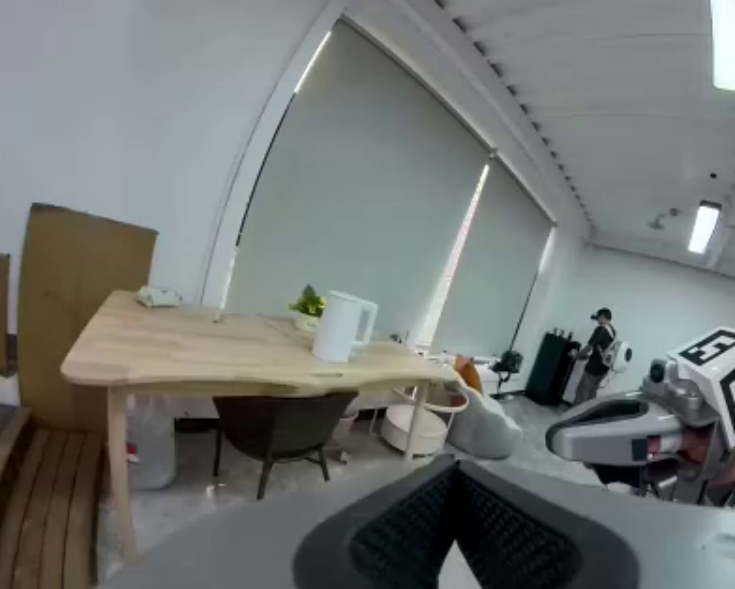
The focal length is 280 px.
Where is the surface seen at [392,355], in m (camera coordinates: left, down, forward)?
(-0.118, 0.301, 1.385)

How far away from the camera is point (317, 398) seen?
3.072ft

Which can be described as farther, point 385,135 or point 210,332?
point 385,135

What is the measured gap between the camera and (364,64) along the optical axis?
1.677m

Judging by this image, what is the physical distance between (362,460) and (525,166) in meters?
3.170

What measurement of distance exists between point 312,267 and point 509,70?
7.161 feet

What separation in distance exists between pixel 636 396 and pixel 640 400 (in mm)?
11

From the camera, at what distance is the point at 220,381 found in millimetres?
736

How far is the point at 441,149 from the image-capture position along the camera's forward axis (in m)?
2.186

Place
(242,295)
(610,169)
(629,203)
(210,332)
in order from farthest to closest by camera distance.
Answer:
(629,203) > (610,169) > (242,295) > (210,332)

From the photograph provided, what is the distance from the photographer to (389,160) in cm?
196.1

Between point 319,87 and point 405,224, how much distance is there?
1.107m

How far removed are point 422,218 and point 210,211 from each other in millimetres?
1517

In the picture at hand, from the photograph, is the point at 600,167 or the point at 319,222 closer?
the point at 319,222

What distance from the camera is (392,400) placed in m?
2.083

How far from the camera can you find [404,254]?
7.345 ft

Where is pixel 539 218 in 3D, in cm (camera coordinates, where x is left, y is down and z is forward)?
(-221.5, -108.0, 326.3)

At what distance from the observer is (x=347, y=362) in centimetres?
110.1

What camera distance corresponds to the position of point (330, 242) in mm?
1882

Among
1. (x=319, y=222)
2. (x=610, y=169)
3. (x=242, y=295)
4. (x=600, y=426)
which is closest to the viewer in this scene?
(x=600, y=426)

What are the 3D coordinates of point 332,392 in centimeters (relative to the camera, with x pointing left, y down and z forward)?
(13.1, 34.1, 98.1)

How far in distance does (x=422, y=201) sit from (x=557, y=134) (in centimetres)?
164.3

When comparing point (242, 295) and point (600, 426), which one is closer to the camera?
point (600, 426)
